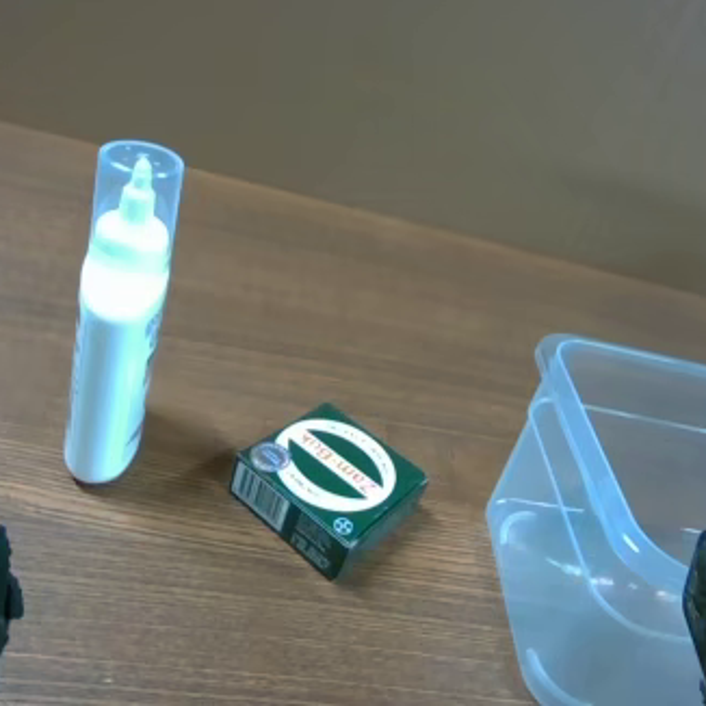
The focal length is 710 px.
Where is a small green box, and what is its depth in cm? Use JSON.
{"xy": [325, 486], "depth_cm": 29.7}
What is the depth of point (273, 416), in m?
0.363
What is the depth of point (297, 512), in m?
0.287
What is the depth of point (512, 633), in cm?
29.1
